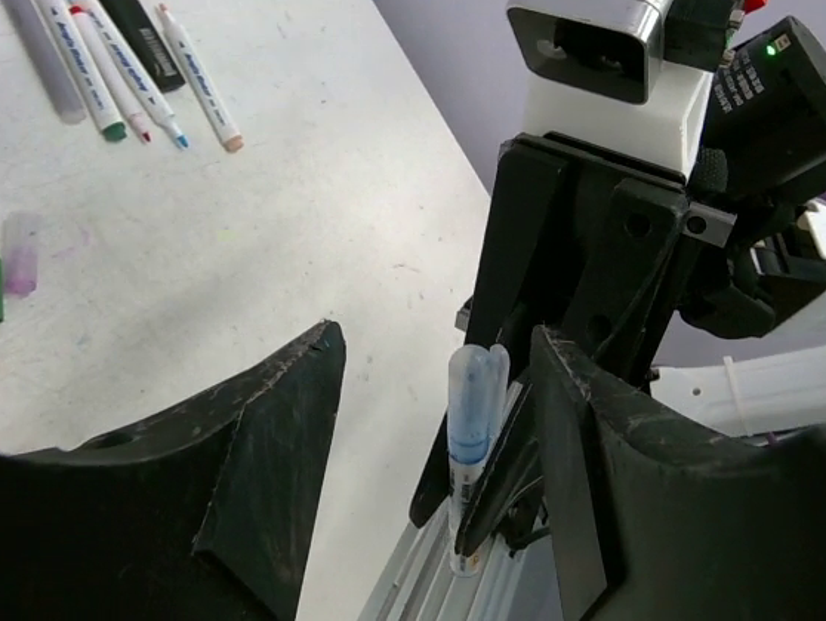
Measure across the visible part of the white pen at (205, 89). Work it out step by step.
Actual span ≈ 11.4 cm
Edge pixels: (160, 4), (238, 151)
Span in pixels = √((238 − 160)² + (151 − 4)²) = 166 px
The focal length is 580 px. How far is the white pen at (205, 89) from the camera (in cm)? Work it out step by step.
Distance from the camera = focal length × actual span ÷ span in pixels = 580 × 11.4 ÷ 166 = 39.8 cm
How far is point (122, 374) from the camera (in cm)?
30.3
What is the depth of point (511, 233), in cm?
18.9
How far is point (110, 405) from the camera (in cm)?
29.3
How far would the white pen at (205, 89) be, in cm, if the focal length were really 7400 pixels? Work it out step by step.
Distance from the camera = focal length × actual span ÷ span in pixels = 7400 × 11.4 ÷ 166 = 508.2 cm
